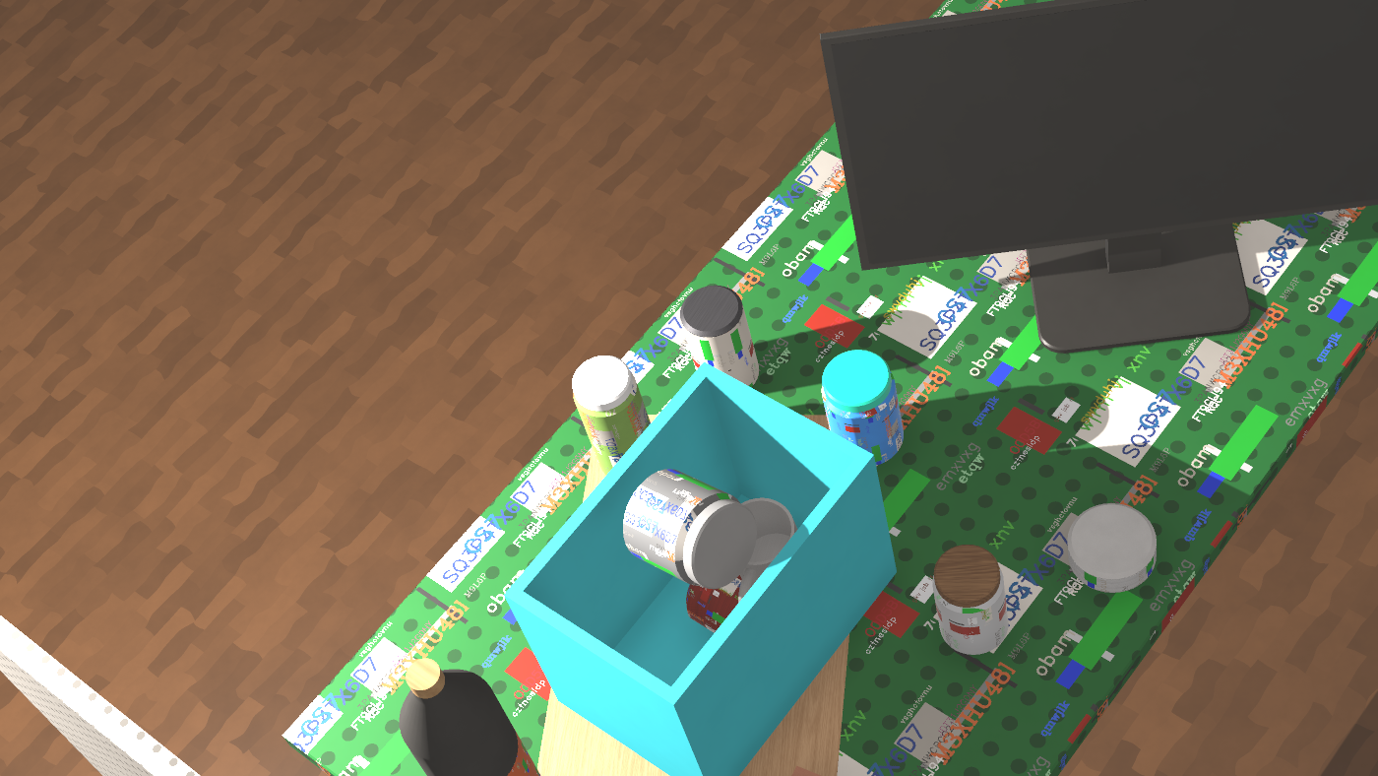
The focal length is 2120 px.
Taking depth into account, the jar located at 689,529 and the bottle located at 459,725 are 0.3 meters apart.
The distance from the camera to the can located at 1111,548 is 2.1 meters.
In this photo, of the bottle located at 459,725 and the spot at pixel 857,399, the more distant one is the spot at pixel 857,399.
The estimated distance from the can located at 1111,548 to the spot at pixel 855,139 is 0.5 meters.
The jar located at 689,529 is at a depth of 1.9 meters.
